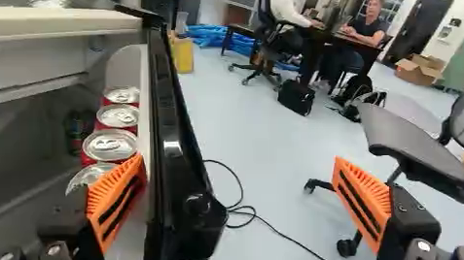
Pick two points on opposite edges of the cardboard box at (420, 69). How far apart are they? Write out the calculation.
Physical span ≈ 105.0 cm
Opposite edges: (396, 65), (440, 73)
Span in the image = √((440 − 396)² + (73 − 65)²) = 45 px
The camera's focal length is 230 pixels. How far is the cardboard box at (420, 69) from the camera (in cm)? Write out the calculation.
Distance from the camera = focal length × physical span / span in the image = 230 × 105.0 / 45 = 536.7 cm
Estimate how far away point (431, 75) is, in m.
5.644
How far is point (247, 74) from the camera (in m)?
2.900
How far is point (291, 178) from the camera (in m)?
1.420
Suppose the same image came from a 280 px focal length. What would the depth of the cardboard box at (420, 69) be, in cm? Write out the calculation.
Distance from the camera = focal length × physical span / span in the image = 280 × 105.0 / 45 = 653.3 cm
